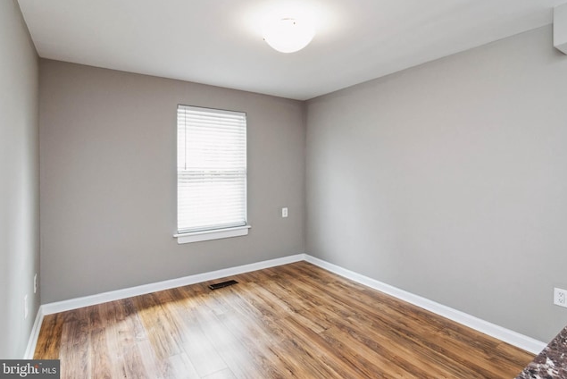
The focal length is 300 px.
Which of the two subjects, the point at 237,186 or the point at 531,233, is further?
the point at 237,186

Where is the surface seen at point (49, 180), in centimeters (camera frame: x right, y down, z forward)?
(-220, -9, 286)

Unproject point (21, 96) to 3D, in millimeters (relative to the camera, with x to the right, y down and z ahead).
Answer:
(-1764, -624, 2053)

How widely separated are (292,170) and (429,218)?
2055 mm

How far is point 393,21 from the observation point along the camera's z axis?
7.10 feet

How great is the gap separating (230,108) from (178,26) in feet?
5.47

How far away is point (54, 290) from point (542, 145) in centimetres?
434

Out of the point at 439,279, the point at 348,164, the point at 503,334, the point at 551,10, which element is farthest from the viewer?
the point at 348,164

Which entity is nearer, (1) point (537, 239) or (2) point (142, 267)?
(1) point (537, 239)

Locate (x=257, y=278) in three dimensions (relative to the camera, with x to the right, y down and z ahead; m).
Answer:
(-0.33, 1.12, 3.84)

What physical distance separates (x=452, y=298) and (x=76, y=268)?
3.60m

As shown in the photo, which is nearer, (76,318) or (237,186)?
(76,318)

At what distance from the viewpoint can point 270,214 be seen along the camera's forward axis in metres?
4.29

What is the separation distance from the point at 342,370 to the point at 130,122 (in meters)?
3.03

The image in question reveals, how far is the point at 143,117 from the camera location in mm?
3294

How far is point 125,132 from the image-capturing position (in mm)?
3205

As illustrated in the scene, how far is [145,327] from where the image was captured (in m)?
2.64

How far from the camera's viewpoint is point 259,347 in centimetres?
236

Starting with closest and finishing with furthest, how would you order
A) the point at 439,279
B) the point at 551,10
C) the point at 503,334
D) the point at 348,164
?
1. the point at 551,10
2. the point at 503,334
3. the point at 439,279
4. the point at 348,164

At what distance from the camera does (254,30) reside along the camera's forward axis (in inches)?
90.6

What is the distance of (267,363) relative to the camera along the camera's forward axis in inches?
85.0

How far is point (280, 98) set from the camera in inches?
170

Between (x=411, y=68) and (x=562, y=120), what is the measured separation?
4.49 feet
